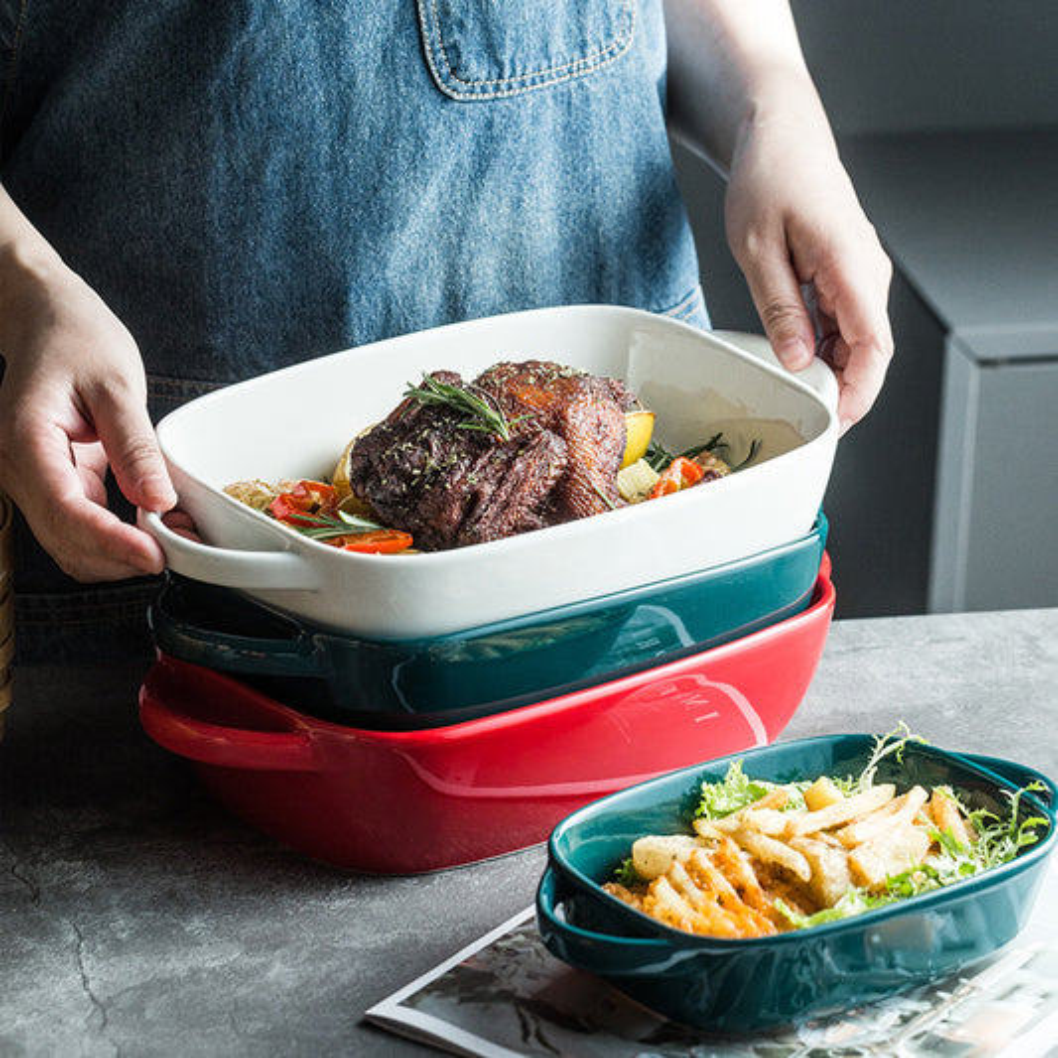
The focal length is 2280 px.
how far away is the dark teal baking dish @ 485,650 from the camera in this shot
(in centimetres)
Somewhere near 97.9cm.

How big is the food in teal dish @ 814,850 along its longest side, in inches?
That's around 7.2in.

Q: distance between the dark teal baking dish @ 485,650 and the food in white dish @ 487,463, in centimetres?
They're about 12.9cm apart.

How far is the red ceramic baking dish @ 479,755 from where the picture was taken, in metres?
0.996m or so.

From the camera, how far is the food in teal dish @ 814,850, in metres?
Roughly 0.921m from the viewpoint.

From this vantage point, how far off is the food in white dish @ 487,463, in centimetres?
It's roughly 107.8cm from the lens.

